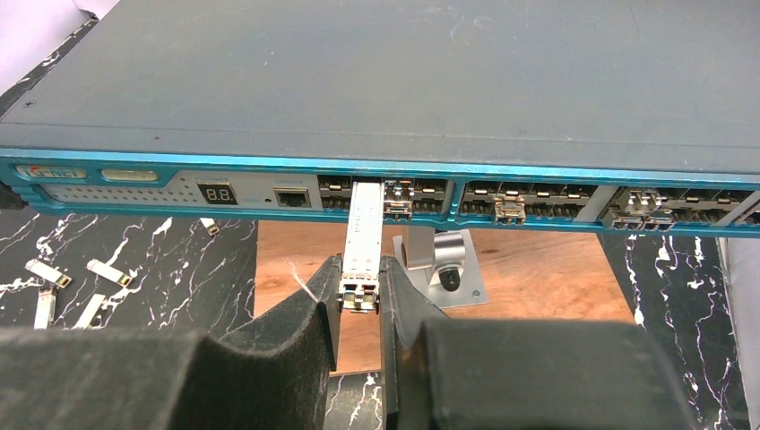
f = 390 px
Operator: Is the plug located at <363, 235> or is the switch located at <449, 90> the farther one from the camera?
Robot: The switch.
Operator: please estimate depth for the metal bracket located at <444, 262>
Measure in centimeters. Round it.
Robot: 42cm.
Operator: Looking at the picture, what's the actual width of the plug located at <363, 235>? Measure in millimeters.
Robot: 13mm.
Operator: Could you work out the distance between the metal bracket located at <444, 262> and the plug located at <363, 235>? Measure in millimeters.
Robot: 287mm.
